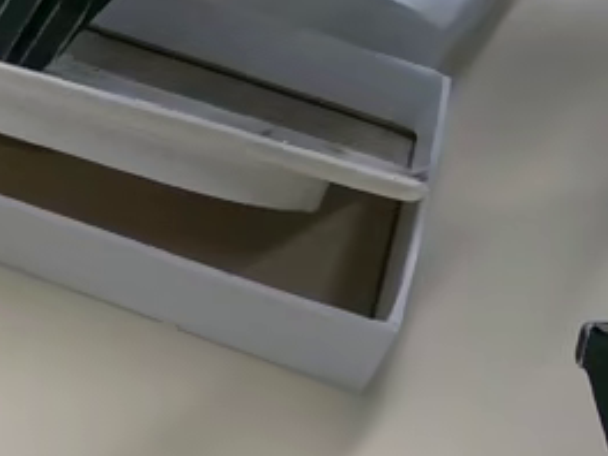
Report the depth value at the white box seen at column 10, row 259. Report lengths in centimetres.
19.2
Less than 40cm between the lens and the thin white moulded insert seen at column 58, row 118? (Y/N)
Y.
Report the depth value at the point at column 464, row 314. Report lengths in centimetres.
22.2
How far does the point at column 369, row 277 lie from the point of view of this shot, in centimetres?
21.5
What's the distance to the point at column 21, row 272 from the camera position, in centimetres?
19.3
